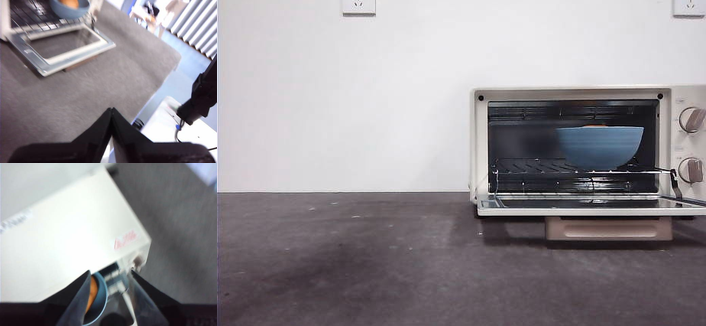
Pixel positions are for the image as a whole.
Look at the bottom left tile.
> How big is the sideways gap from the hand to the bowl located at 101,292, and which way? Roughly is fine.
2 cm to the left
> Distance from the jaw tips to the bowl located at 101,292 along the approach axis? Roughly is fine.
17 cm
